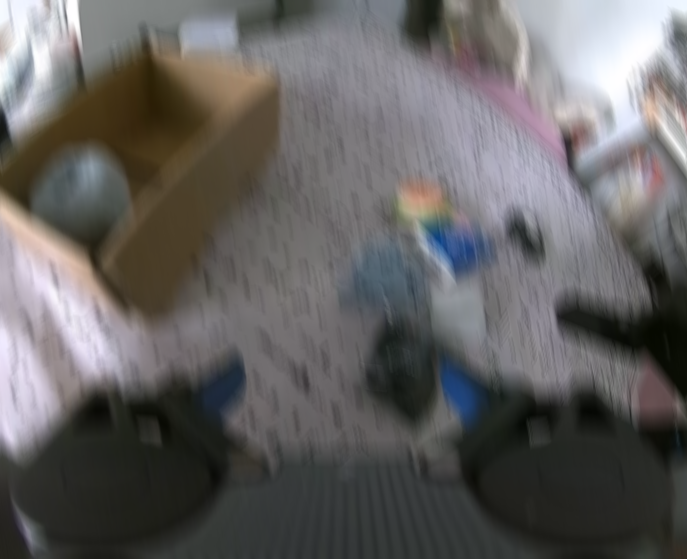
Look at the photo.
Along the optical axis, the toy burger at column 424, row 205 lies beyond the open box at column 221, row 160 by 7 centimeters.
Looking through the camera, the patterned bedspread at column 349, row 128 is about 36 centimeters away.
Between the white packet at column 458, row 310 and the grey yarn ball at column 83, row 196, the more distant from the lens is the white packet.
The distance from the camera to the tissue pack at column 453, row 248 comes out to 28 centimeters.
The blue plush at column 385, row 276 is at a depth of 25 centimeters.
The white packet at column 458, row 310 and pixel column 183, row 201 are 20 centimeters apart.
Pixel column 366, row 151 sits 35 centimeters from the camera.
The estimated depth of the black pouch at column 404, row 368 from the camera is 21 centimeters.
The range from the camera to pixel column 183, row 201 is 18 centimeters.
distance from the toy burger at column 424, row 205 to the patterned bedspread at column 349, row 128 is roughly 15 centimeters
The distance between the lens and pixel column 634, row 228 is 62 centimeters.
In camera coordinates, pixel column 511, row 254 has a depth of 33 centimeters.
